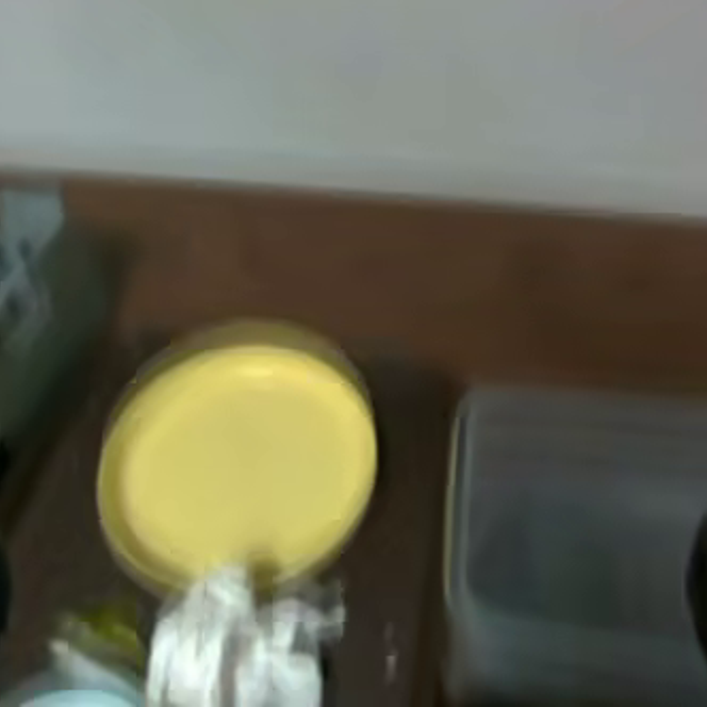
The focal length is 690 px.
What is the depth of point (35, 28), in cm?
60.3
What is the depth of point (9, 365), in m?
0.481
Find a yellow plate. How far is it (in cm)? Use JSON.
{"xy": [239, 461], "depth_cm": 47.2}
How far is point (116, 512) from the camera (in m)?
0.452
